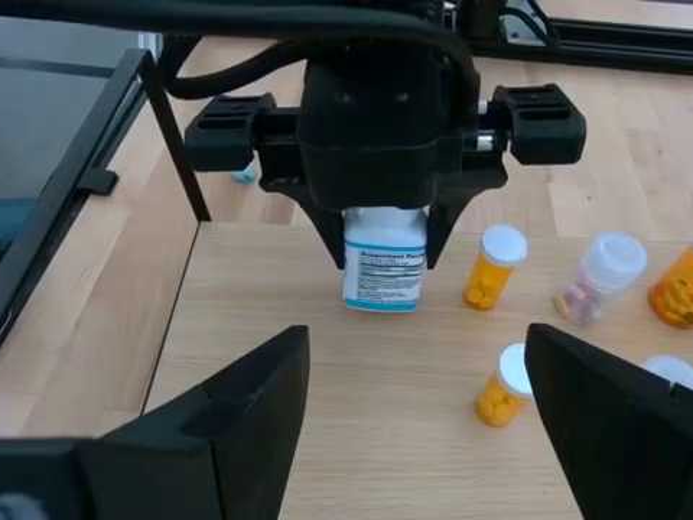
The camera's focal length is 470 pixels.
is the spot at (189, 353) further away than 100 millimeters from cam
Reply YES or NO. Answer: YES
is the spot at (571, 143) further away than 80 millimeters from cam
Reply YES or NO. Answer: YES
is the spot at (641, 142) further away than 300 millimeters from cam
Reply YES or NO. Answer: YES
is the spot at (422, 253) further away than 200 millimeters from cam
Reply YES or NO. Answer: YES
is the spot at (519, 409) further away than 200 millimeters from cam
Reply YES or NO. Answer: YES
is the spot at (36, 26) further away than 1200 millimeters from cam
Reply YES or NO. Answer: YES
